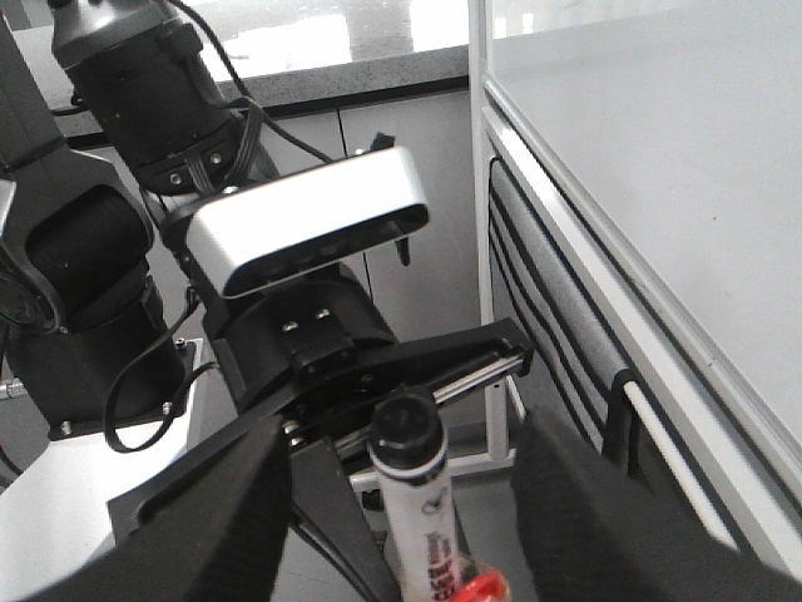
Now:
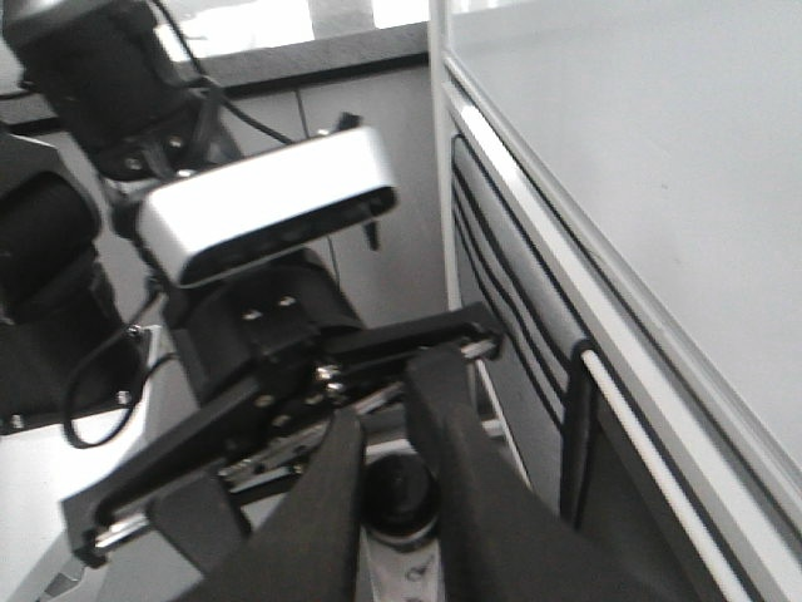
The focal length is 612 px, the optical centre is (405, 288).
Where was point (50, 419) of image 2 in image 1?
[97, 427]
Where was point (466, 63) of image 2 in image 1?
[506, 87]
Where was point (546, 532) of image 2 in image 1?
on the gripper
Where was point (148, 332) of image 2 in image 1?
[192, 345]
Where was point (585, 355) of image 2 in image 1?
[628, 387]
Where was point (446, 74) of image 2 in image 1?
[486, 98]
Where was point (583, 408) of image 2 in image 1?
[622, 438]
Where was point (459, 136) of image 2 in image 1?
[497, 159]
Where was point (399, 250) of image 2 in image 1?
[432, 269]
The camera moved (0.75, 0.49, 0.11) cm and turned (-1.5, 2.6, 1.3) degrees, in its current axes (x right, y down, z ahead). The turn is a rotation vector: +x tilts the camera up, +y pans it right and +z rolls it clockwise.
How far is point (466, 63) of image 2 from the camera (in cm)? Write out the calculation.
Match in image 1: (506, 87)
Lens distortion: small
With the camera's turn undone = (506, 87) rotated by (1.5, -2.6, -1.3) degrees = (474, 68)
Shift in x = 474 - 466 = 8 px, too small to triangulate
Estimated depth ≈ 62.5 cm
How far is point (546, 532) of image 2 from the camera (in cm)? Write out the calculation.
Match in image 1: it moves with the camera, so can't triangulate
Estimated depth ≈ 7.3 cm
